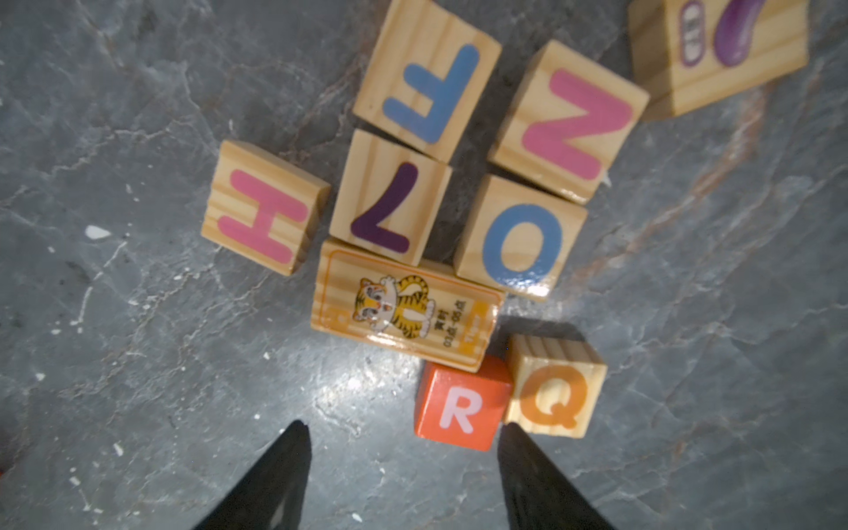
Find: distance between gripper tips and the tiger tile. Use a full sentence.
From the end effector fingertips to the tiger tile it is 38 mm.
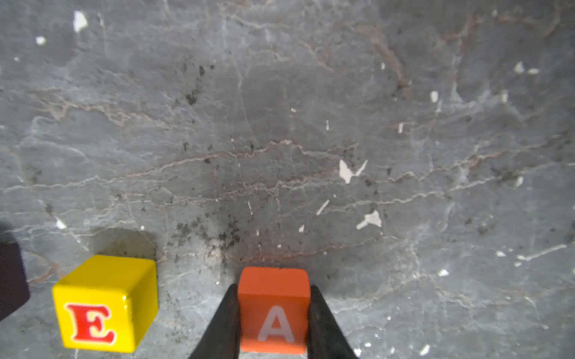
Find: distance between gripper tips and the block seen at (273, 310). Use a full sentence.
From the end effector fingertips to the block seen at (273, 310) it is 13 mm.
